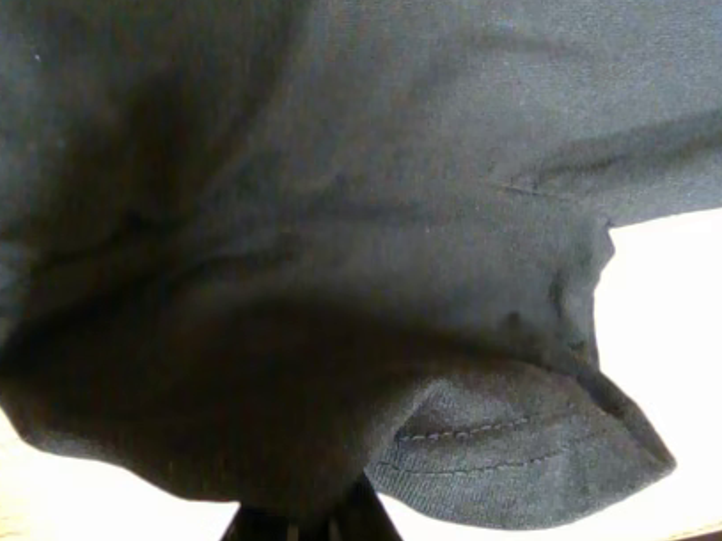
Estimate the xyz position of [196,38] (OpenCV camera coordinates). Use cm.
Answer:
(-3.8, -5.3, 12.8)

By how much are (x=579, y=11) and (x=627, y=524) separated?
0.219 m

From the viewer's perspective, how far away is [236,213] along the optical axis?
14.9 cm

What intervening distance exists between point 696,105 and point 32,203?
0.179 metres

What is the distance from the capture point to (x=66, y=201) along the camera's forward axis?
13.5 centimetres

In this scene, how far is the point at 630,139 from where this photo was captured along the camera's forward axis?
0.549ft

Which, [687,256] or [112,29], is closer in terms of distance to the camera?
[112,29]

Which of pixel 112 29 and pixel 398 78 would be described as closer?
pixel 112 29

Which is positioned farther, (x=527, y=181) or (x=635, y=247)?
(x=635, y=247)

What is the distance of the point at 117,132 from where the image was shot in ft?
0.435

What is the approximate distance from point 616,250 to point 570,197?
0.030m

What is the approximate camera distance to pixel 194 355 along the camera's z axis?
0.148m

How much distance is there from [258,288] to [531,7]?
0.326 ft

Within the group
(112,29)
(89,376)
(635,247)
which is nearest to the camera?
(112,29)

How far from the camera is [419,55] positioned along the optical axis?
0.143m

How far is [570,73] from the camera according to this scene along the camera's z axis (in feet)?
0.508

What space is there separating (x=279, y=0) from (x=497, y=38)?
5.6 cm

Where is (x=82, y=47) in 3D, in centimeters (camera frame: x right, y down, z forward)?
(-6.2, -5.0, 12.4)

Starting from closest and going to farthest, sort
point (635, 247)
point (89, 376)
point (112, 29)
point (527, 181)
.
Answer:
point (112, 29) < point (89, 376) < point (527, 181) < point (635, 247)

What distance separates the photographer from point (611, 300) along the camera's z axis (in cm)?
19.7

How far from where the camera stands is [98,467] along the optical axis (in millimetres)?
181

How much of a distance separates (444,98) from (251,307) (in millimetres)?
74

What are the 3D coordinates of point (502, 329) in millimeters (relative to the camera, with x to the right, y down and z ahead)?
(44, 18, 183)
